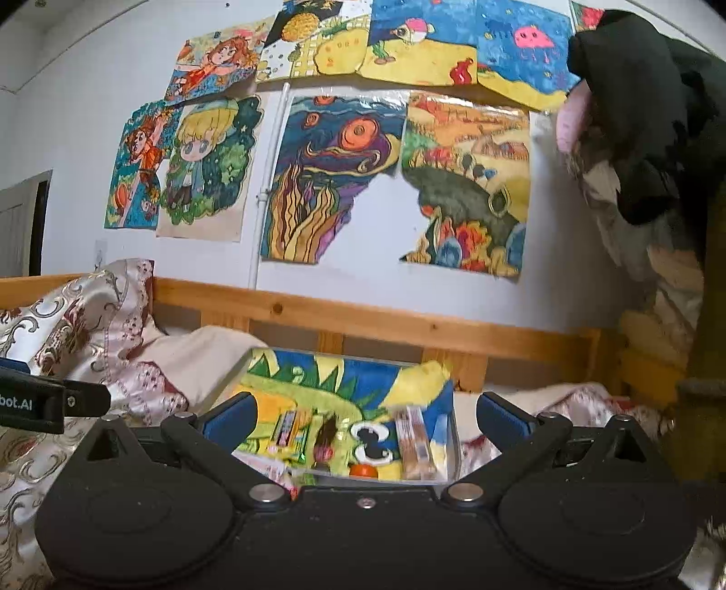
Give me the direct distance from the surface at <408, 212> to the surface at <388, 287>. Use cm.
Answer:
~14.9 cm
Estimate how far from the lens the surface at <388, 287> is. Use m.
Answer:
~0.644 m
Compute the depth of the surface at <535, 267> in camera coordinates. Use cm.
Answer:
~59.5 cm
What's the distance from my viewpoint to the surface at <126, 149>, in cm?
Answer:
~70.6 cm
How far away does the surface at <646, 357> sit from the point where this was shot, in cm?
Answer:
~40.9 cm
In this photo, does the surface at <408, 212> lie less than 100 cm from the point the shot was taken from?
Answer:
yes
